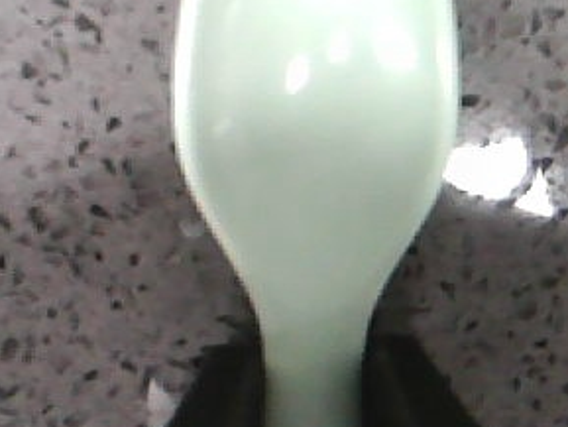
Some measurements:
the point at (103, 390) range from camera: 0.13 m.
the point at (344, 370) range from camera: 0.12 m.
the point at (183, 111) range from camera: 0.12 m.
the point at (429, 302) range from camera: 0.13 m.
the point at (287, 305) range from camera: 0.12 m.
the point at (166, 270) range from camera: 0.13 m.
